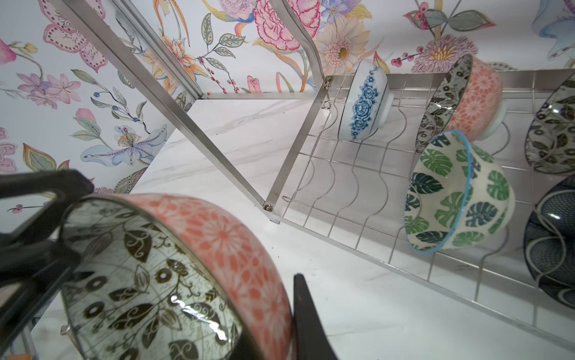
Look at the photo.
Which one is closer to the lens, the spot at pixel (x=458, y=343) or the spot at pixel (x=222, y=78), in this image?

When the spot at pixel (x=458, y=343) and the spot at pixel (x=222, y=78) are compared by distance to the camera, the closer is the spot at pixel (x=458, y=343).

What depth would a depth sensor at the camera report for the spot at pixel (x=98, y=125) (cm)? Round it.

The spot at pixel (x=98, y=125) lies at roughly 56 centimeters from the camera.

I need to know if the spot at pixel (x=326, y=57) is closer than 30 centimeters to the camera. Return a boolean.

false

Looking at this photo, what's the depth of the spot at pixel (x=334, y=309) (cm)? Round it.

The camera depth at the spot at pixel (x=334, y=309) is 27 centimeters.

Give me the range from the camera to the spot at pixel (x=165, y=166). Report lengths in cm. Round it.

From the look of it, the spot at pixel (x=165, y=166) is 59 centimeters from the camera.

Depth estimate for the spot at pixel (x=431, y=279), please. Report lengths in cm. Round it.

The distance between the lens and the spot at pixel (x=431, y=279) is 25 centimeters.

